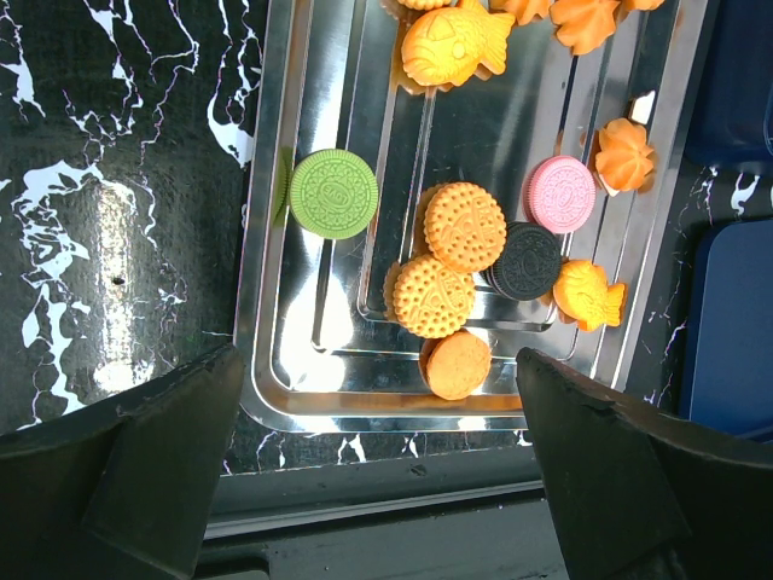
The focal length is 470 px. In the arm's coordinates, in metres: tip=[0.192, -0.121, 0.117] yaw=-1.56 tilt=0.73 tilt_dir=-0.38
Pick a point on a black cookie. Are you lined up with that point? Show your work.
Black cookie: at (527, 268)
Where the gripper would land if it went straight down: (317, 292)
Gap right in the picture ≈ 0.118 m
Gap up in the picture ≈ 0.010 m
Picture right, in the arm's axes = (cos(yaw), sin(yaw)) = (cos(-1.56), sin(-1.56)) = (0.011, -1.000)
Picture up, in the arm's axes = (-sin(yaw), cos(yaw)) = (1.000, 0.011)
Move = gap right × picture right + gap up × picture up = 0.118 × (0.011, -1.000) + 0.010 × (1.000, 0.011) = (0.011, -0.118) m
Target = tip + move = (0.192, -0.121) + (0.011, -0.118) = (0.203, -0.239) m
Distance to move = √(0.011² + (-0.118)²) = 0.119 m
Lined up (within 0.02 m)? 0.119 ≥ 0.02, so no
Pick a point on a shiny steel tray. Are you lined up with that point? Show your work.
Shiny steel tray: at (333, 367)
Where the gripper would land if it went straight down: (317, 292)
Gap right in the picture ≈ 0.009 m
Gap up in the picture ≈ -0.044 m
Picture right, in the arm's axes = (cos(yaw), sin(yaw)) = (cos(-1.56), sin(-1.56)) = (0.011, -1.000)
Picture up, in the arm's axes = (-sin(yaw), cos(yaw)) = (1.000, 0.011)
Move = gap right × picture right + gap up × picture up = 0.009 × (0.011, -1.000) + (-0.044) × (1.000, 0.011) = (-0.044, -0.009) m
Target = tip + move = (0.192, -0.121) + (-0.044, -0.009) = (0.148, -0.130) m
Distance to move = √((-0.044)² + (-0.009)²) = 0.045 m
Lined up (within 0.02 m)? 0.045 ≥ 0.02, so no
